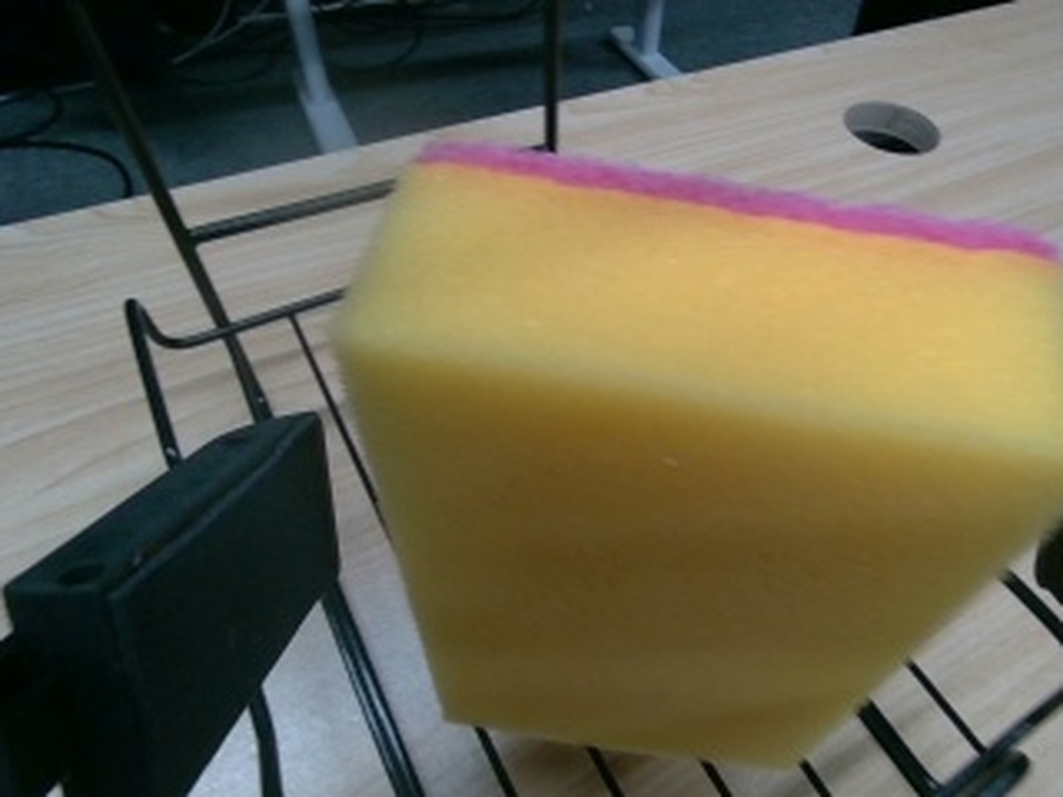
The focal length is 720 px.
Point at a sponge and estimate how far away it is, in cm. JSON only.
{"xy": [705, 463], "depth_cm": 6.5}
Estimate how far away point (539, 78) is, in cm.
166.0
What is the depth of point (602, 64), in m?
1.715
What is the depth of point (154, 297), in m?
0.254
